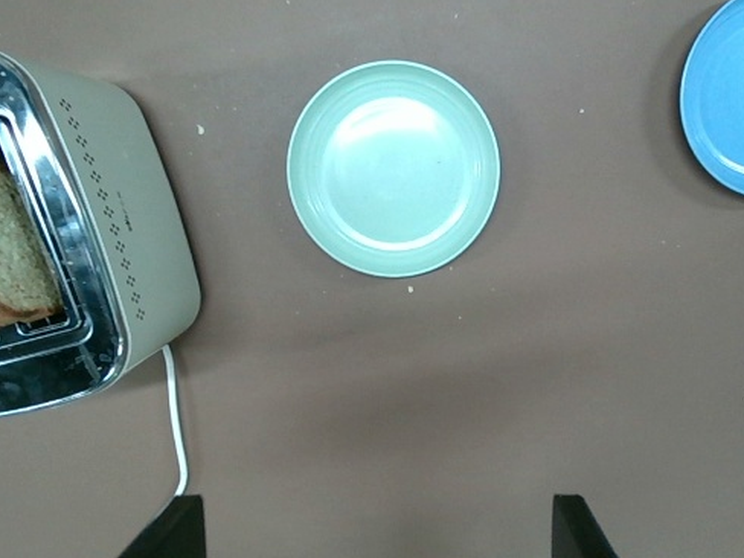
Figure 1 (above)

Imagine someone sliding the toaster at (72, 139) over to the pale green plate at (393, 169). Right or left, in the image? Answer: right
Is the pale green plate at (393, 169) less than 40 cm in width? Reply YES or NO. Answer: YES
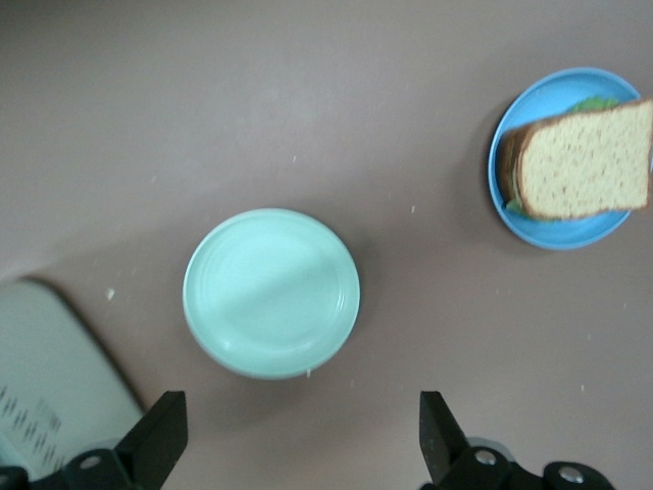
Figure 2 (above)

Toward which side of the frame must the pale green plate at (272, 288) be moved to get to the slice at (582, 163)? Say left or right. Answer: right
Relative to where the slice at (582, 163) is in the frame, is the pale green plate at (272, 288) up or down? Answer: down
